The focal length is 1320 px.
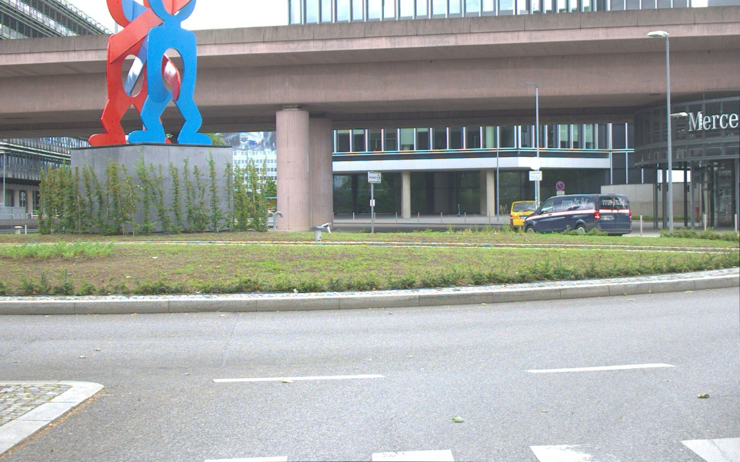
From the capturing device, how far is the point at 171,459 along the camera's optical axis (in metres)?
7.96

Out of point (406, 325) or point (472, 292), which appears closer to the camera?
point (406, 325)

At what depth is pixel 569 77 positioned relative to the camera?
75380 mm

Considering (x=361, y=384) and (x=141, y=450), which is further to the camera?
(x=361, y=384)

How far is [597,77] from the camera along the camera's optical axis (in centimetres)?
7497

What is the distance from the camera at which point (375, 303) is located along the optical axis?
19057 millimetres

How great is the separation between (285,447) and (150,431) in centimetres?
111

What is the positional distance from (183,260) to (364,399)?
1344 cm

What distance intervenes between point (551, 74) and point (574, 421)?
67.5 metres

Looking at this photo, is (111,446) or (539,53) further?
(539,53)

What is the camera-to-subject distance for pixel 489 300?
19.7 metres

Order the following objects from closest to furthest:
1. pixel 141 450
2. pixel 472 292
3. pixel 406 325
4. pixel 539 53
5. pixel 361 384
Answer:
pixel 141 450 → pixel 361 384 → pixel 406 325 → pixel 472 292 → pixel 539 53

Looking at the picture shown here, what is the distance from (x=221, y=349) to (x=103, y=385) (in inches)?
126

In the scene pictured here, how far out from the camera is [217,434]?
29.4ft

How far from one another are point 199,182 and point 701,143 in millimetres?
46128

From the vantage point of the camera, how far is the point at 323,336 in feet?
51.6

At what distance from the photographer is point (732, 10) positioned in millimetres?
69104

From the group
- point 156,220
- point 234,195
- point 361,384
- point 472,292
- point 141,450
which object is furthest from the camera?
point 234,195

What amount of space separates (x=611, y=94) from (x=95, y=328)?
61.5 meters

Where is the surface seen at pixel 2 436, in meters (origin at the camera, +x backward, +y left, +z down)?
(-8.59, 2.38, 1.36)

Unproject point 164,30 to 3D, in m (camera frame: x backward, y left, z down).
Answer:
(-36.06, 5.55, -5.32)

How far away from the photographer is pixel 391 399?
34.6 feet

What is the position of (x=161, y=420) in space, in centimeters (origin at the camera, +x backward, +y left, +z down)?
(-943, 147, 138)
